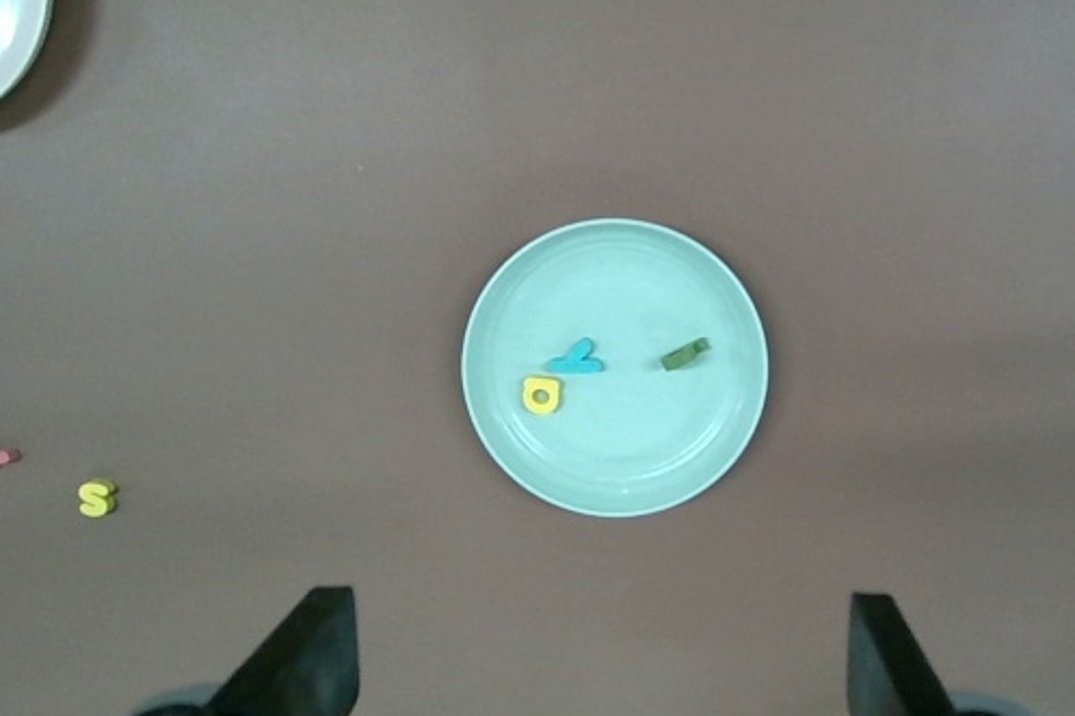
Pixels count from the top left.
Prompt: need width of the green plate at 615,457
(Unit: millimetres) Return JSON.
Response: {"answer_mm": 201}

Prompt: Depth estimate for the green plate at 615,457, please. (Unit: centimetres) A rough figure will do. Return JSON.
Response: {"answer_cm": 57}

